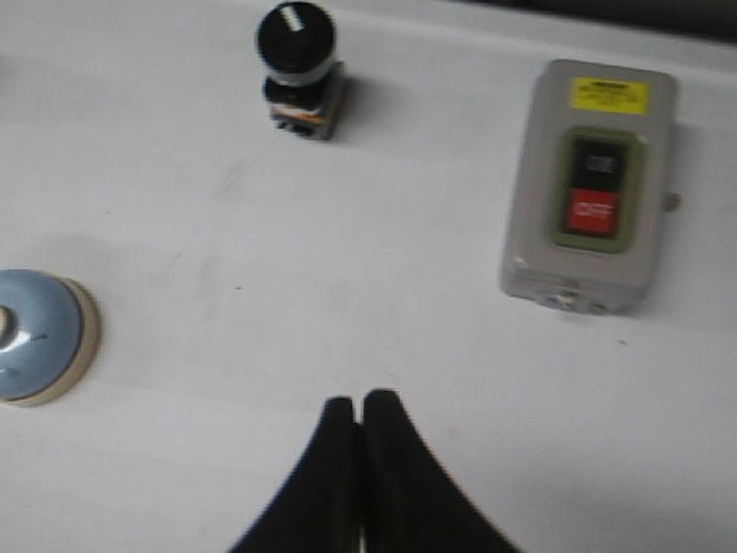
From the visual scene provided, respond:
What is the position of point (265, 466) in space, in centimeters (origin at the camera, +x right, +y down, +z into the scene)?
(-4.7, 8.6, 32.5)

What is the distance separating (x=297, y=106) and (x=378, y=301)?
100 mm

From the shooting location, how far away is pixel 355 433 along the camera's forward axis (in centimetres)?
9.8

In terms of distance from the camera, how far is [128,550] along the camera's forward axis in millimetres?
317

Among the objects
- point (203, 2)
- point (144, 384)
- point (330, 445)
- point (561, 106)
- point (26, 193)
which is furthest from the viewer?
point (203, 2)

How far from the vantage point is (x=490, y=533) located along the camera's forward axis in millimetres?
76

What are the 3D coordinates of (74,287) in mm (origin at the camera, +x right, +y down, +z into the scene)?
(-139, 5, 337)

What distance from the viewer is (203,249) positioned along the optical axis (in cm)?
35.3

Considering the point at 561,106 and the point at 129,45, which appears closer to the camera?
the point at 561,106

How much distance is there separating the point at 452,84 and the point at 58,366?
237 millimetres

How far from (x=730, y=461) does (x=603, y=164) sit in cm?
14.3

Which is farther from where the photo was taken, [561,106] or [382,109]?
[382,109]

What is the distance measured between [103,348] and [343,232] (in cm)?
12.8

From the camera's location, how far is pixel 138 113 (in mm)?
373

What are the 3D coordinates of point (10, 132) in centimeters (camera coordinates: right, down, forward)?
(-18.8, -7.6, 37.1)

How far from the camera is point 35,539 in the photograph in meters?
0.32

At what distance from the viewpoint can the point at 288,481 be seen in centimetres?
8.7

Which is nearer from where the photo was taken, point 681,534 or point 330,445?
point 330,445

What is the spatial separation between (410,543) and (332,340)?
0.27 metres

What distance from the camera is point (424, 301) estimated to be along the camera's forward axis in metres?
0.34

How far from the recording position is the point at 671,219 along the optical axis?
35.1cm

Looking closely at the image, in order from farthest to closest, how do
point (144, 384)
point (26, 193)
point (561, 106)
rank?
point (26, 193), point (144, 384), point (561, 106)

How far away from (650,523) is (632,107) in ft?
0.59
